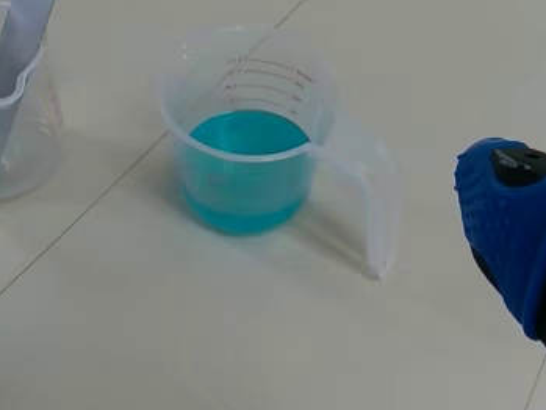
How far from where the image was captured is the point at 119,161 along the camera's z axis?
1.256ft

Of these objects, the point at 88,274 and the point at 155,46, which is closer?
the point at 88,274

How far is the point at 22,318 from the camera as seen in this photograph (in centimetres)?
32.0

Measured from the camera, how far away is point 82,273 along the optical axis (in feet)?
1.104

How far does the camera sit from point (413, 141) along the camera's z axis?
39.6 cm

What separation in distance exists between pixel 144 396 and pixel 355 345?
4.16 inches

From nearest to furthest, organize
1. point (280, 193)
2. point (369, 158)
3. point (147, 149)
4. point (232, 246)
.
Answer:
1. point (369, 158)
2. point (280, 193)
3. point (232, 246)
4. point (147, 149)

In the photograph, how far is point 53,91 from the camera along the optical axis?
13.54 inches

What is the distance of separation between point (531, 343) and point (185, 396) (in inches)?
6.85

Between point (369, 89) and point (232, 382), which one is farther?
point (369, 89)

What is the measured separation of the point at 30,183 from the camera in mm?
362

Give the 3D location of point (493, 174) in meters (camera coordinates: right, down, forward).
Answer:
(0.037, -0.005, 0.103)

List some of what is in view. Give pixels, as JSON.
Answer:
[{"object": "blue beaker", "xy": [244, 157]}]

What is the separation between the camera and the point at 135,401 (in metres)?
0.297

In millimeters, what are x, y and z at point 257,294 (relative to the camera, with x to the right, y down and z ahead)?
(-8, 47, 331)

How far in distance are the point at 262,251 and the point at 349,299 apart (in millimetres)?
55

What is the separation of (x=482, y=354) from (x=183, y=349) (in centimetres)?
14.9

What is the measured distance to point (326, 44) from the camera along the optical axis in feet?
1.478
